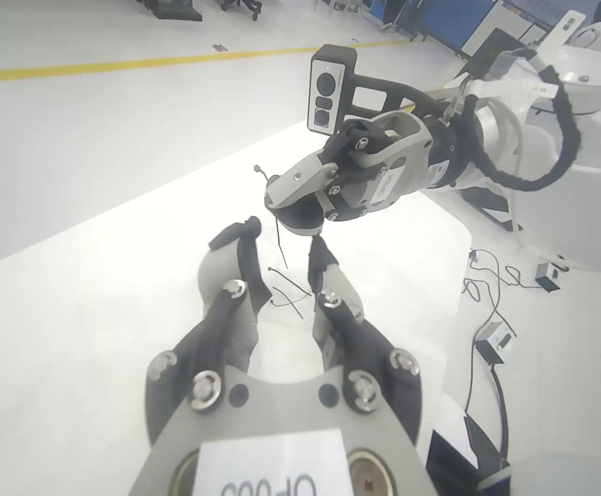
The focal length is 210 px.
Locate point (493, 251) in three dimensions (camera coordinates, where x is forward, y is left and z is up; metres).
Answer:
(1.688, -1.646, -0.042)

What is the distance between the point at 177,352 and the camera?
72 mm

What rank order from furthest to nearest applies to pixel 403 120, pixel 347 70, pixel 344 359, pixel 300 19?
pixel 300 19 → pixel 347 70 → pixel 403 120 → pixel 344 359

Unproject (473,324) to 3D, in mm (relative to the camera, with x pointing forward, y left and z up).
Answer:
(1268, -1117, -474)

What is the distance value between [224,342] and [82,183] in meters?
1.443

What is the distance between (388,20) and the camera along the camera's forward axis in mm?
4264

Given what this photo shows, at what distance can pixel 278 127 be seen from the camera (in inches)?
67.77

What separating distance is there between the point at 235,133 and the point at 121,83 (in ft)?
2.653

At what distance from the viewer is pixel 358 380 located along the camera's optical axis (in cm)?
6.1

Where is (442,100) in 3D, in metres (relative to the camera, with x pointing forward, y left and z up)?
(0.167, -0.122, 0.117)

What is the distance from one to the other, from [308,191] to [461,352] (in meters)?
1.506

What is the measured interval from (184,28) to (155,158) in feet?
5.823

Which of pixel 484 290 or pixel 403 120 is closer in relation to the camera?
pixel 403 120

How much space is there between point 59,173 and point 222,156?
0.815m

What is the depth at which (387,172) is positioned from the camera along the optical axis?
15.0cm

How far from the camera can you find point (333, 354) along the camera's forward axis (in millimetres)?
76

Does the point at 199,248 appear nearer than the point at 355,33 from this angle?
Yes

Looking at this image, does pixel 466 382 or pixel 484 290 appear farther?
pixel 484 290

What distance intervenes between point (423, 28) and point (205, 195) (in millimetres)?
6351

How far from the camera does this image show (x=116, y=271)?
0.985 ft

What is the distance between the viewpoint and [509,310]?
140.5 cm

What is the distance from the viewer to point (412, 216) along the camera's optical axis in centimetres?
55.7

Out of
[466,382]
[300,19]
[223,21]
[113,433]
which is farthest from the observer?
[300,19]
